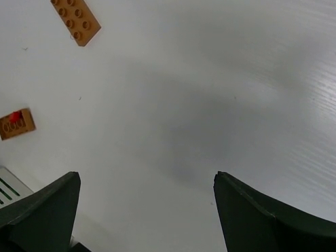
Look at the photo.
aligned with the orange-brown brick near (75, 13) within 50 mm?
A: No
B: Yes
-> A: No
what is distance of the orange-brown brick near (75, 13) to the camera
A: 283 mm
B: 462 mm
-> A: 283 mm
